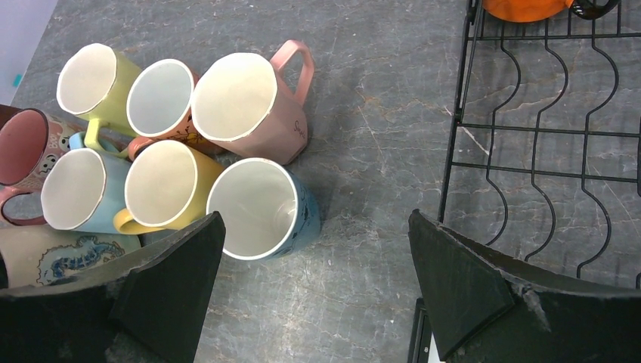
[request] A horizontal line sweeps down the photo from the top edge. Which of the light blue handle near (76, 140) or the yellow handle near (128, 227) does it touch first? Return JSON.
[reply] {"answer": "the light blue handle"}
[request] Which way does the light blue handle near (76, 140) slide in the picture if it's pulled away from the pink mug near (248, 115), right or left? Return JSON.
[reply] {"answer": "left"}
[request] If the image were rotated by 180 degrees, would the pink mug near (248, 115) lie to the left or right of the yellow handle near (128, 227)? Return JSON.
[reply] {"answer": "left"}
[request] If the photo were rotated 360 degrees, which side would the light blue handle near (76, 140) end up on, right or left? Return JSON.
[reply] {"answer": "left"}
